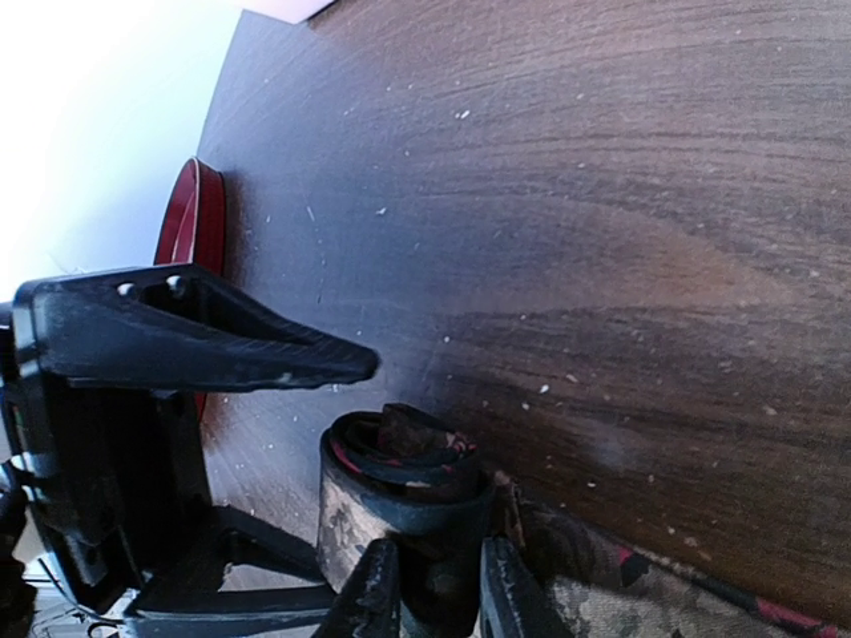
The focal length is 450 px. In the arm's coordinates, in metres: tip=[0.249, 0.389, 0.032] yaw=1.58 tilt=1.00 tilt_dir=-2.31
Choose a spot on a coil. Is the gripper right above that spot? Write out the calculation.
Coil: at (398, 497)
Where the gripper would land: (438, 559)
Error right in the image ~ 0.001 m
Error up in the image ~ 0.016 m
Image right, in the arm's axes = (cos(yaw), sin(yaw)) = (cos(1.58), sin(1.58)) = (-0.009, 1.000)
Image up, in the arm's axes = (-sin(yaw), cos(yaw)) = (-1.000, -0.009)
Move = error right * image right + error up * image up = 0.001 * (-0.009, 1.000) + 0.016 * (-1.000, -0.009) = (-0.016, 0.001) m
New position = tip + move = (0.249, 0.389) + (-0.016, 0.001) = (0.233, 0.390) m
Distance to move = sqrt((-0.016)**2 + 0.001**2) = 0.016 m
Lined up (within 0.02 m)? 0.016 < 0.02, so yes
